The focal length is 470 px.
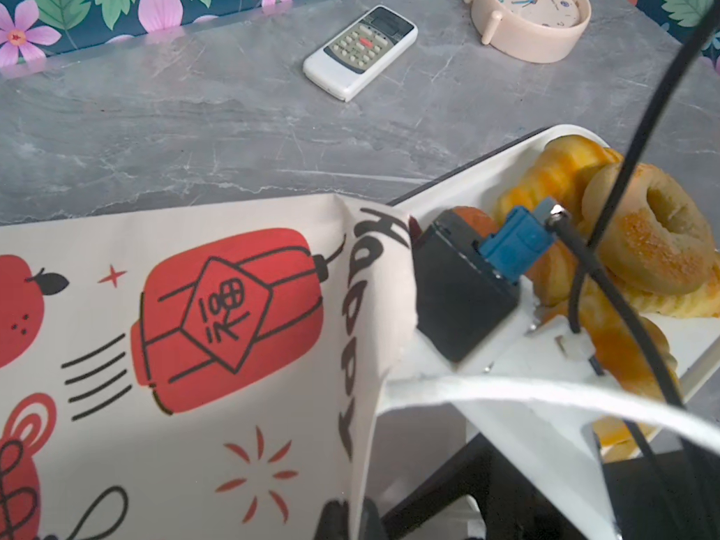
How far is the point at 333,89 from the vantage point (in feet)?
1.38

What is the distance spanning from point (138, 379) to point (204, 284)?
3.8 centimetres

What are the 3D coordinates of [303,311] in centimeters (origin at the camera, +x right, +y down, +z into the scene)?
(-1.9, 1.3, 15.8)

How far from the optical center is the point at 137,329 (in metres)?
0.17

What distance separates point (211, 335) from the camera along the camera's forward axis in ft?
0.54

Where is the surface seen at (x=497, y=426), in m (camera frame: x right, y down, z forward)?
(0.038, 0.040, 0.130)

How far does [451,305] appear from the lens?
0.13 metres

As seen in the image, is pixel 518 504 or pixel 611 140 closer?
pixel 518 504

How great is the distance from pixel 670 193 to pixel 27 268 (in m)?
0.40

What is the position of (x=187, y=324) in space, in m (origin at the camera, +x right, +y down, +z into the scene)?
(-0.063, 0.018, 0.168)

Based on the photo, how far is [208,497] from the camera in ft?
0.45

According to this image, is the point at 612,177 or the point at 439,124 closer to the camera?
the point at 612,177

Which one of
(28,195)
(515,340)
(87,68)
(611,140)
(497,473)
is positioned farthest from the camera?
(611,140)

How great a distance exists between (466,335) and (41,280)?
6.94 inches

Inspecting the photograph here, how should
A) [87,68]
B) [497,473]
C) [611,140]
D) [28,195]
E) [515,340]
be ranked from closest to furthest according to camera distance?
[515,340] → [497,473] → [28,195] → [87,68] → [611,140]

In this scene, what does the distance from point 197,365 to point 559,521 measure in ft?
0.39

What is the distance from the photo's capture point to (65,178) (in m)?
0.34

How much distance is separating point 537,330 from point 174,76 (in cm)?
38.6

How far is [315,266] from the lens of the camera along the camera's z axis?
0.17 meters

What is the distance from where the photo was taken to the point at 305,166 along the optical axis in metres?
0.38

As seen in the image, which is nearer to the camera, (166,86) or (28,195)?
(28,195)

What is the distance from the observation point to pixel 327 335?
15.1 cm
